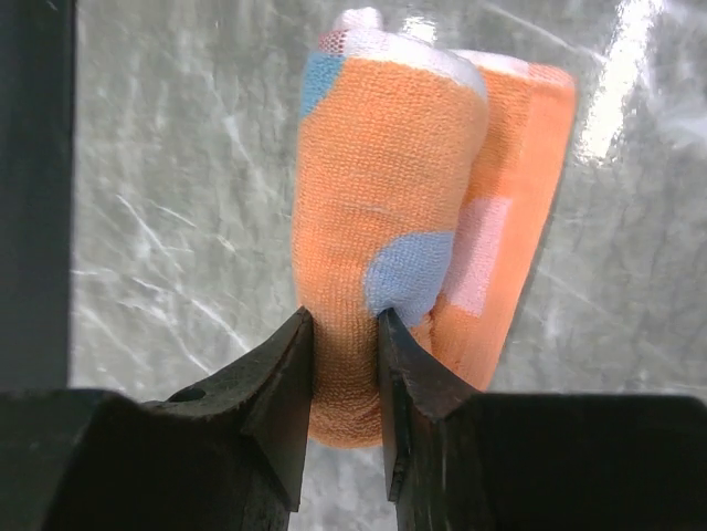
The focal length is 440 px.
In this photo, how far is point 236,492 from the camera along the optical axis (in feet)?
0.208

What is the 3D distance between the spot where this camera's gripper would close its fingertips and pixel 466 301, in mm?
43

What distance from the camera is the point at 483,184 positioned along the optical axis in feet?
0.482

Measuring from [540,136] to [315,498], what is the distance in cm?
19.1

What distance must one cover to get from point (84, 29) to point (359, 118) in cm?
17.7

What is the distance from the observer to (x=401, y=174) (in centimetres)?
11.6

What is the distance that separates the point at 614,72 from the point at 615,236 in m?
0.053

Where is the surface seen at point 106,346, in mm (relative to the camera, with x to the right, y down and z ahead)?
(-143, 47, 241)

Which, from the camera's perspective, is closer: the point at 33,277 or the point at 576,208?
the point at 576,208

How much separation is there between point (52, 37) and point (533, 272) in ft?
0.812

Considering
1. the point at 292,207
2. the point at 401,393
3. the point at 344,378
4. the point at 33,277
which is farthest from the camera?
the point at 33,277

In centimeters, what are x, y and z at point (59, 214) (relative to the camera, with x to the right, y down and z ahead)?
(-16.4, -2.7, 23.2)

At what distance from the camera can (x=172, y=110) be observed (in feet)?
0.645

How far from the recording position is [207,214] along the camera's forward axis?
201 millimetres

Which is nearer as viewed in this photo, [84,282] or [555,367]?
[555,367]

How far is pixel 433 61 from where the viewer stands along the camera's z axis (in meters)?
0.109

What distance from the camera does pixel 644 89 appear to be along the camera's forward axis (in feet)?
0.447

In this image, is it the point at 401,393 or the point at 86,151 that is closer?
the point at 401,393

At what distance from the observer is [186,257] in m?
0.210

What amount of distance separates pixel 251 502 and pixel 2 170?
26.1 centimetres

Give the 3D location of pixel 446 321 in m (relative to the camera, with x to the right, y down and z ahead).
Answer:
(0.031, 0.021, 0.159)

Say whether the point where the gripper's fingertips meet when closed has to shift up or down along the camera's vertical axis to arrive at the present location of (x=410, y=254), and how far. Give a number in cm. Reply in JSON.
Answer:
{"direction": "up", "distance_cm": 2.1}

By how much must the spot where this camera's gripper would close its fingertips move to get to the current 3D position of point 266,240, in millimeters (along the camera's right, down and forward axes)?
(-37, -28, 44)

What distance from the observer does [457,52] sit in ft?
0.480

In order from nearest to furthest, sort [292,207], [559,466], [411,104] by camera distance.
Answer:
[559,466] → [411,104] → [292,207]

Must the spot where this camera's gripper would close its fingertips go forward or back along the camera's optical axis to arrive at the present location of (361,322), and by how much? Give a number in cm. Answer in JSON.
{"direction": "back", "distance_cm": 1.9}

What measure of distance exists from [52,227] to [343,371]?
0.199 metres
